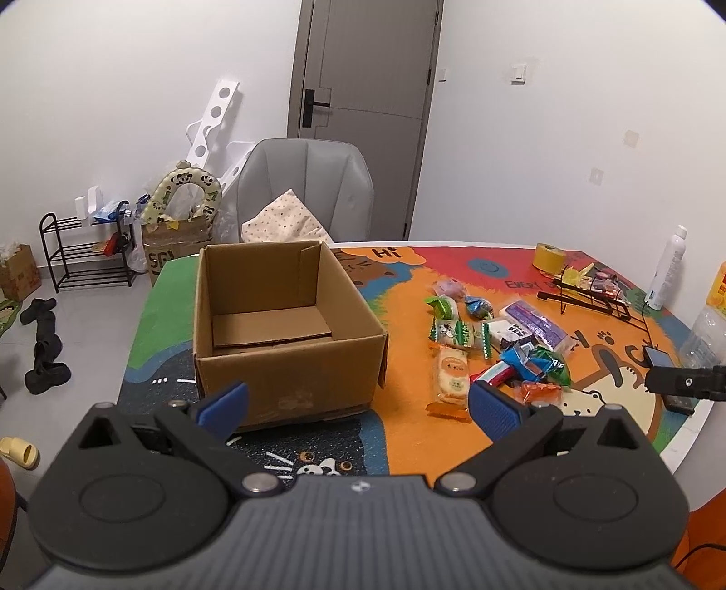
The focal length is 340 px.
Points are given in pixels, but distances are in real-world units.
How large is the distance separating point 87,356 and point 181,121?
1322 mm

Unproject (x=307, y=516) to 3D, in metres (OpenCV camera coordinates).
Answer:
(-0.009, 0.037, 0.050)

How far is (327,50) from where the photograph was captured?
1.51 meters

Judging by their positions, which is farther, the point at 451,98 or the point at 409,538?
the point at 451,98

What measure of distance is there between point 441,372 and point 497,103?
4.821 feet

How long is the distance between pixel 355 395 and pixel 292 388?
60 millimetres

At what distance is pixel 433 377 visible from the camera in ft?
1.24

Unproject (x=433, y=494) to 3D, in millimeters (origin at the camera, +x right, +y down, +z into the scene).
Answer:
(14, 36, 56)

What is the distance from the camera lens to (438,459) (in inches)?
11.07

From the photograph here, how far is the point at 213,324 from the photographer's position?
0.39m

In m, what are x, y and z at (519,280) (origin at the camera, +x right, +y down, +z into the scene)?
(0.322, -0.047, 0.638)

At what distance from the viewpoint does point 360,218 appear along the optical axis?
1.10m

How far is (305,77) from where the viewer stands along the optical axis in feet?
5.17

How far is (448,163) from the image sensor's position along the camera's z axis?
1.74 metres

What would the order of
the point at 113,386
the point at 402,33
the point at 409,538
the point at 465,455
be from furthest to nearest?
the point at 402,33
the point at 113,386
the point at 465,455
the point at 409,538

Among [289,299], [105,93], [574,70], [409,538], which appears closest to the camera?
[409,538]

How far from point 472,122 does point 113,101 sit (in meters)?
1.99

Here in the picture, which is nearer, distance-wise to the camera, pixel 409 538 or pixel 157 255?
pixel 409 538

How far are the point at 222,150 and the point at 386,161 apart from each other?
99.4cm

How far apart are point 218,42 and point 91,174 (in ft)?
3.48

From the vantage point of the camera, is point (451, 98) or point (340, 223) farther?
point (451, 98)

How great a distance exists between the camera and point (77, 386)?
1037 millimetres

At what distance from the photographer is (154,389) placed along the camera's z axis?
11.84 inches
